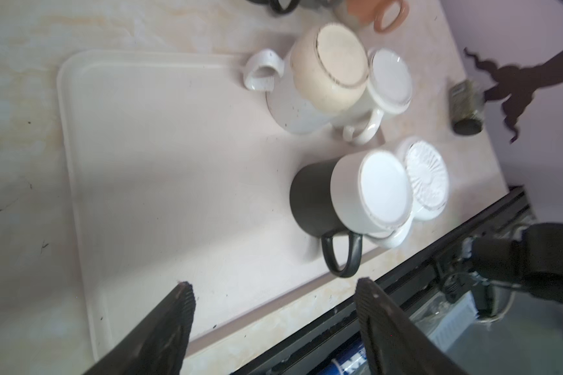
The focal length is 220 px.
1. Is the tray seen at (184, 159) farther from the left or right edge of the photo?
right
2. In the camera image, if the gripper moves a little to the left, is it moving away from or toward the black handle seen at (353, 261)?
away from
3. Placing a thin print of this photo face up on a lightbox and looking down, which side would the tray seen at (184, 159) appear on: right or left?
left
